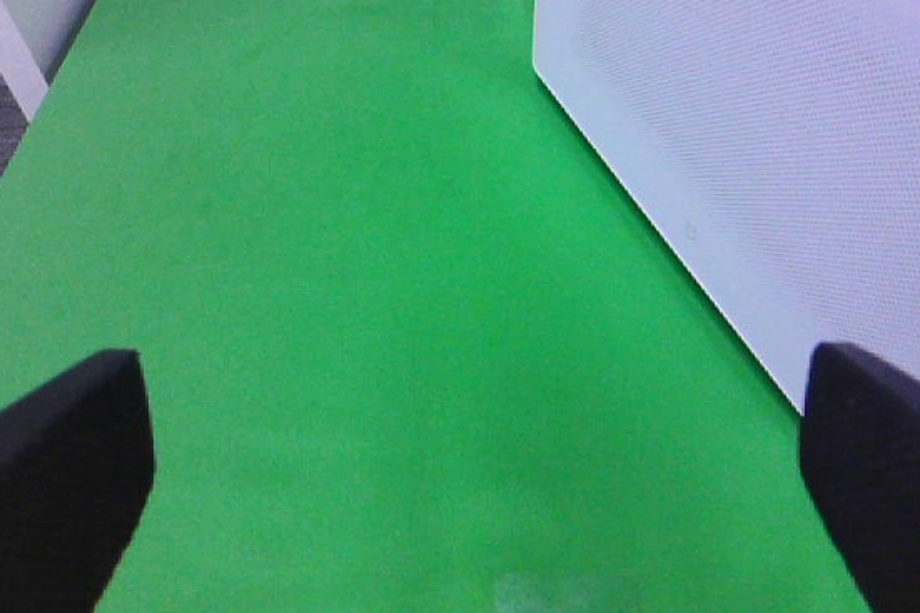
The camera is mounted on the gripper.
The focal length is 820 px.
Prompt: Is the target, the green cloth at (369, 248), left or right of where the fingers are?
Response: For the green cloth at (369, 248), it's left.

Prompt: Along the approach direction, how far must the gripper still advance to reach the green cloth at (369, 248), in centimetres? A rough figure will do.
Response: Still 32 cm.

